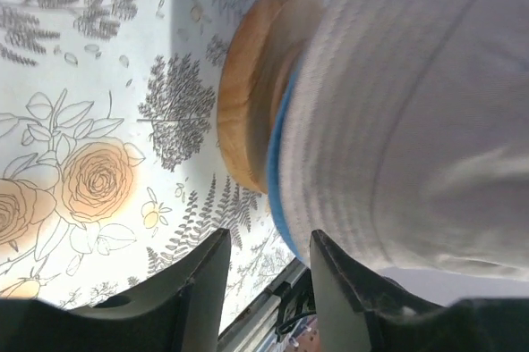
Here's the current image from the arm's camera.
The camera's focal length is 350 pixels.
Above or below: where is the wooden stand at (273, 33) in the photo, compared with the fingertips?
Above
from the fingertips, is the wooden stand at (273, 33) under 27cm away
Yes
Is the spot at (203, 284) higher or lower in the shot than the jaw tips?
Lower
